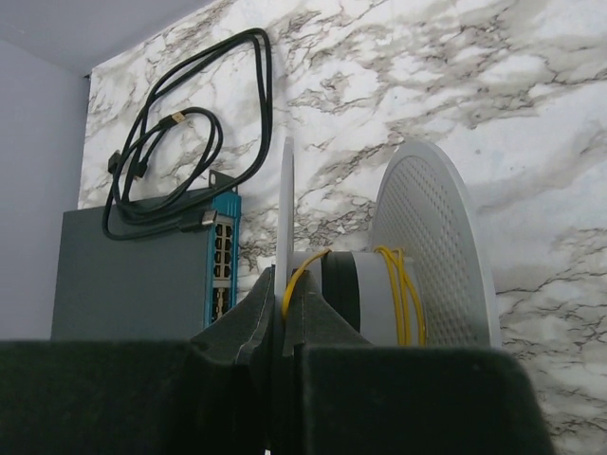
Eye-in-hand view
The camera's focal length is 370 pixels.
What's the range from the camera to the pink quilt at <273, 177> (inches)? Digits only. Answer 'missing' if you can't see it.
missing

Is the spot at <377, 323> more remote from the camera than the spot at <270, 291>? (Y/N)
Y

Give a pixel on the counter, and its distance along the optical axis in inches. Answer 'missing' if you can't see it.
<493, 114>, 11.3 inches

